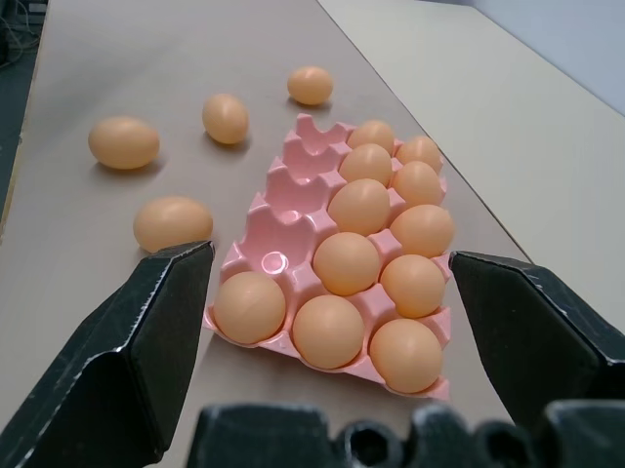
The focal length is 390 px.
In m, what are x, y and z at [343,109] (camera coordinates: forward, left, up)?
(0.432, -0.039, 0.137)

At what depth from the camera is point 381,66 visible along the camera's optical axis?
53.9 centimetres

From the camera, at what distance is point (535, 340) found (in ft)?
0.226

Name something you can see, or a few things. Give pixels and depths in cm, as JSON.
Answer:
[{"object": "carton", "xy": [278, 224], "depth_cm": 25.8}]

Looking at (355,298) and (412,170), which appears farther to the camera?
(412,170)

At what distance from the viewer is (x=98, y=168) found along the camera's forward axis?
294mm

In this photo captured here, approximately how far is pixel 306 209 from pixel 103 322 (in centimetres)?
23.0

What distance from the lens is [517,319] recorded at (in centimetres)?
7.4

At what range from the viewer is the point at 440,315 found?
8.76 inches

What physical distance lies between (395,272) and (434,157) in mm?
153

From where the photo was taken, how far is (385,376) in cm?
19.4

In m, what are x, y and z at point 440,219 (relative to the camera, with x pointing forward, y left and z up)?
(0.260, -0.089, 0.008)

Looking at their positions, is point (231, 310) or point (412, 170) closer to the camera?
point (231, 310)

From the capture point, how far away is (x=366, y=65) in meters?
0.532

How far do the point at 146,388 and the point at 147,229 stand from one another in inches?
7.49

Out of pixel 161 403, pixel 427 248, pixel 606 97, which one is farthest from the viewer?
pixel 606 97

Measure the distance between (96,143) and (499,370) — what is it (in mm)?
288

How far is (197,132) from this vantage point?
1.146 ft
